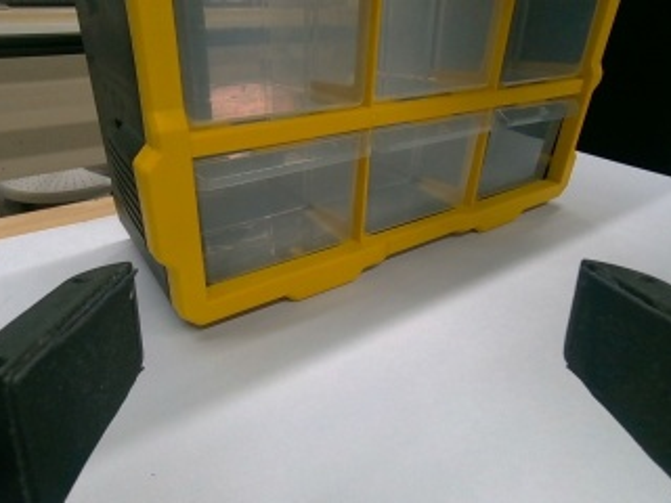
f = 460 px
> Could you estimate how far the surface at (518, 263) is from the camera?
Close to 0.367 meters.
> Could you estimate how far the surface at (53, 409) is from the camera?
Close to 0.064 meters.
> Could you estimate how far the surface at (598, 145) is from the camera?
Close to 1.345 meters.
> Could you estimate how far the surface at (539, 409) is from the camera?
Close to 0.239 meters.
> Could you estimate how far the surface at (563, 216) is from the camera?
Close to 0.448 meters.
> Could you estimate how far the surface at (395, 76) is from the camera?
Close to 0.295 meters.
